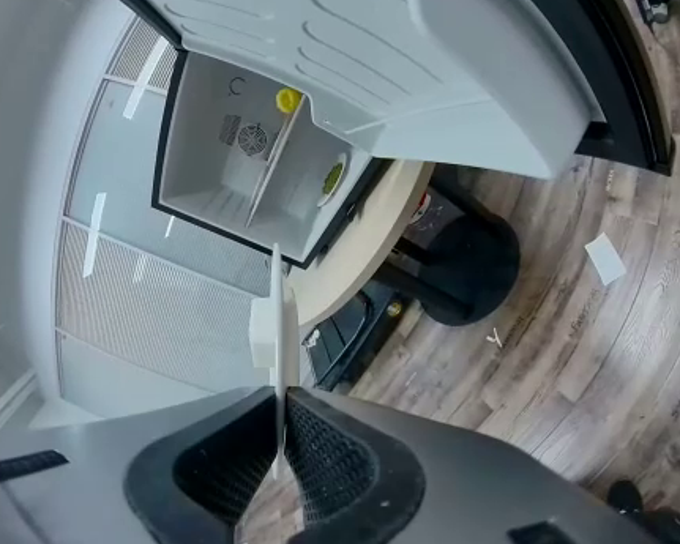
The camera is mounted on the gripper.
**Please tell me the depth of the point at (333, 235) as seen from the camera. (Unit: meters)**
0.621

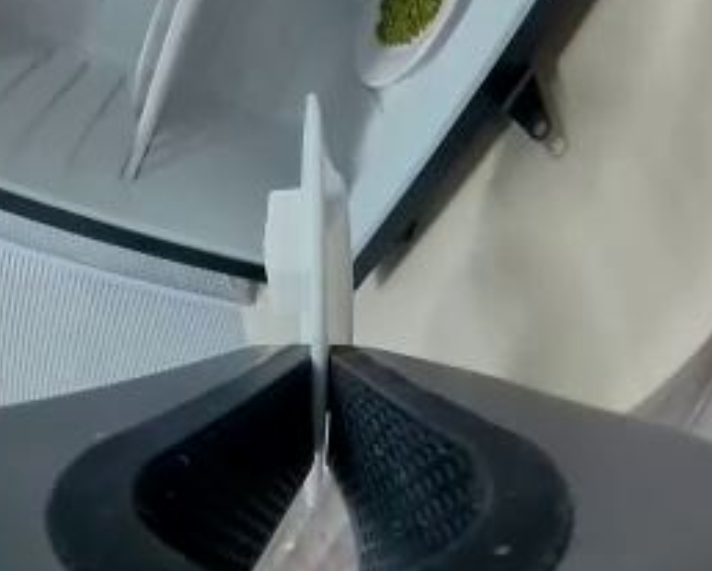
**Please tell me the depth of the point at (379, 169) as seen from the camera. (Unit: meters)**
0.300

